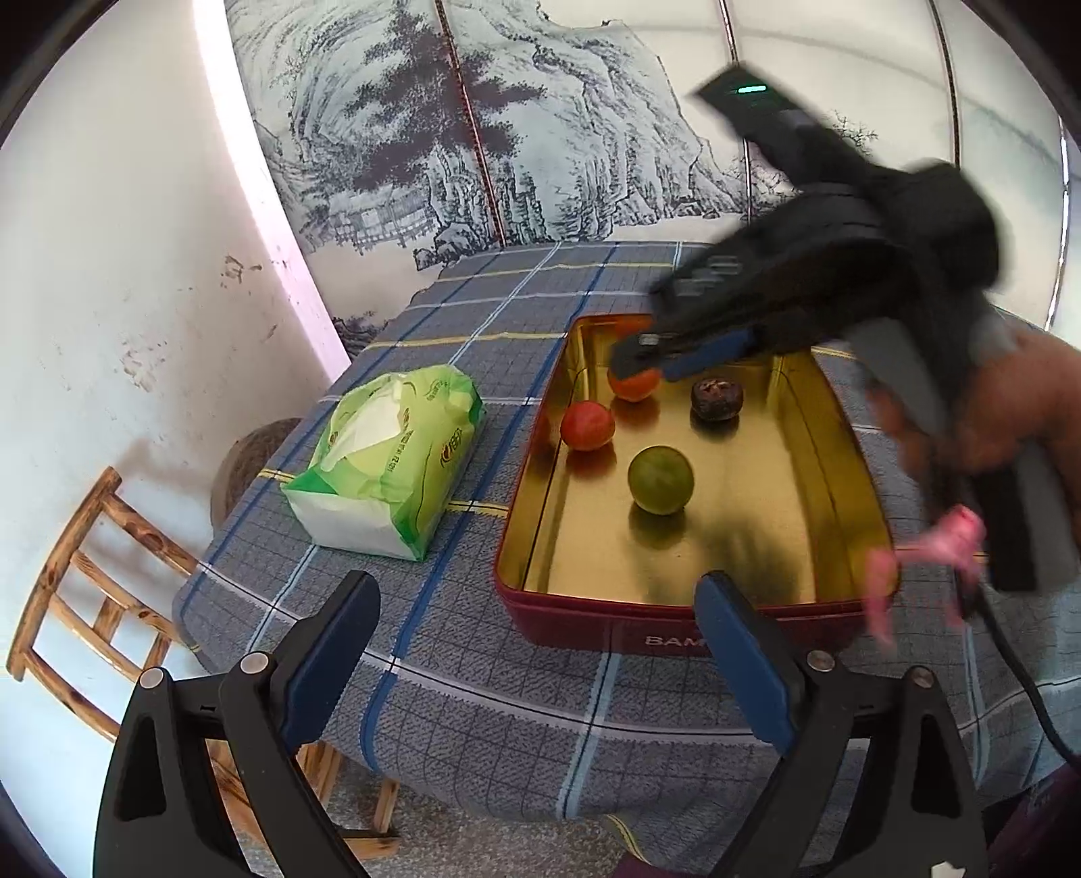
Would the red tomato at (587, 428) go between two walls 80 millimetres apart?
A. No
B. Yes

B.

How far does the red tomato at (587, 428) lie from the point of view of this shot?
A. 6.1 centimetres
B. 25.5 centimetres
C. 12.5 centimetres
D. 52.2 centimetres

B.

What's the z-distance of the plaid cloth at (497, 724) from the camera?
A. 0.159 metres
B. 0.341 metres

A.

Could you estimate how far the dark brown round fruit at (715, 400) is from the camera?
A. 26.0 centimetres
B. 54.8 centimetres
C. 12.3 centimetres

A.

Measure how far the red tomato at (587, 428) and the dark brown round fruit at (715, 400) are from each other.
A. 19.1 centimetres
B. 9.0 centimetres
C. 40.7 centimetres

B.

